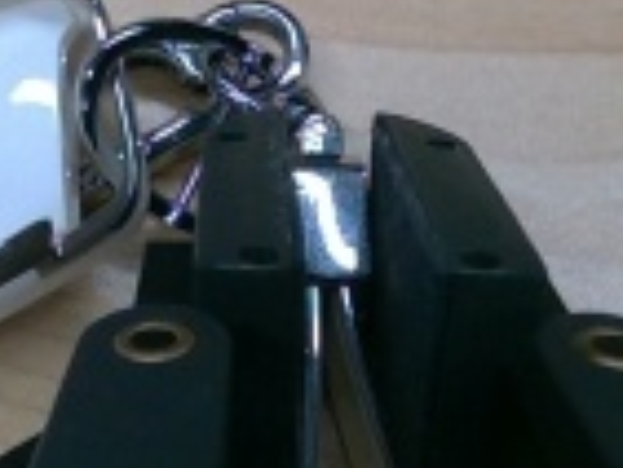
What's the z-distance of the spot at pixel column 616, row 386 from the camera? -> Approx. 6.9 cm.
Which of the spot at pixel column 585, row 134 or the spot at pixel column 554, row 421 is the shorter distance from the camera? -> The spot at pixel column 554, row 421.
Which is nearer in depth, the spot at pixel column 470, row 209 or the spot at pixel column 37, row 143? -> The spot at pixel column 470, row 209.
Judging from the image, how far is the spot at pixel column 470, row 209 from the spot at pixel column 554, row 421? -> Approx. 2.1 cm.
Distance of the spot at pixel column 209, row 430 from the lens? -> Approx. 6.4 cm.
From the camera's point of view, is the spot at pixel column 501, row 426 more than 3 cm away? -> Yes.
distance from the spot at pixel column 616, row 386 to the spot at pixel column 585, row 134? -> Approx. 6.2 cm.
